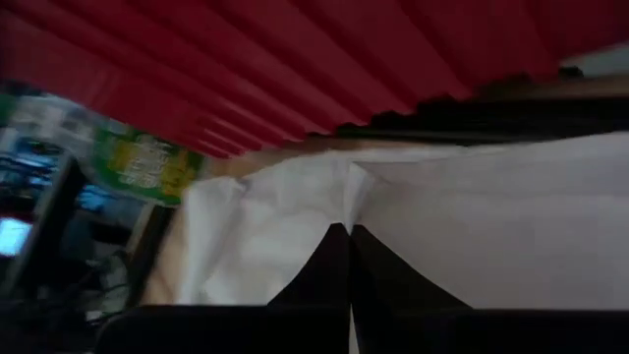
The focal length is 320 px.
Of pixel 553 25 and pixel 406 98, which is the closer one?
pixel 553 25

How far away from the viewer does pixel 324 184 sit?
0.259m

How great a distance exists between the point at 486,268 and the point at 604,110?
83 mm

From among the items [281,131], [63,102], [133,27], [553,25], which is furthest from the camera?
[63,102]

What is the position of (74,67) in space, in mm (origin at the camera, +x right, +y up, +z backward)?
(-152, 70, -198)

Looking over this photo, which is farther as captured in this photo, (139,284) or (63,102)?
(139,284)

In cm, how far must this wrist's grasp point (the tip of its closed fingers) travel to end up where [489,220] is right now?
8.5

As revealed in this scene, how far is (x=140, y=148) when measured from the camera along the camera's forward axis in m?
0.408

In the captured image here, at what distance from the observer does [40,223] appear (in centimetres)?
79.0

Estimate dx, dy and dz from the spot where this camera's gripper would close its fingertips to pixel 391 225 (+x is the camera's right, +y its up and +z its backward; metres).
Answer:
(0.034, -0.010, -0.084)

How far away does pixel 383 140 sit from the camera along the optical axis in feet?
0.745

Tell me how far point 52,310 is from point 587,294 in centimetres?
61.3

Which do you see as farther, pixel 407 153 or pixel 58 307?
pixel 58 307

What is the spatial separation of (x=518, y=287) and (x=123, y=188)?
1.442ft

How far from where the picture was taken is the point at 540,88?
0.160 metres

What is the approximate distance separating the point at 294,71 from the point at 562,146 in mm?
127

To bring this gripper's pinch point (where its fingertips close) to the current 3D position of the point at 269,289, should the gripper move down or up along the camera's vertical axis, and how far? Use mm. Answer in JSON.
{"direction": "down", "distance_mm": 73}

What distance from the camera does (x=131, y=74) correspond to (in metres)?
0.197

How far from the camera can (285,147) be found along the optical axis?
12.88 inches

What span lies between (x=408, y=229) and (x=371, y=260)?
11.5 cm

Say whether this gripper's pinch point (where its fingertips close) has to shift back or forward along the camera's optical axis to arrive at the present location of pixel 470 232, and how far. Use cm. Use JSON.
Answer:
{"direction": "forward", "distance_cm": 4.8}

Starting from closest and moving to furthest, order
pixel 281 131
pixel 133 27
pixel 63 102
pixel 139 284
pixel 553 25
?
pixel 553 25
pixel 133 27
pixel 281 131
pixel 63 102
pixel 139 284

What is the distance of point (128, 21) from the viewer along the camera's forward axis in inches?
5.93

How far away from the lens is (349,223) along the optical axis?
0.218 metres

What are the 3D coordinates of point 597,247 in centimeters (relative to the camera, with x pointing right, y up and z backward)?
(10.8, -2.6, -12.2)

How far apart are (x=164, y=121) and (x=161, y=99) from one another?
0.135 ft

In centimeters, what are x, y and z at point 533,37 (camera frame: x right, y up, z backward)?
(7.8, 5.1, -11.5)
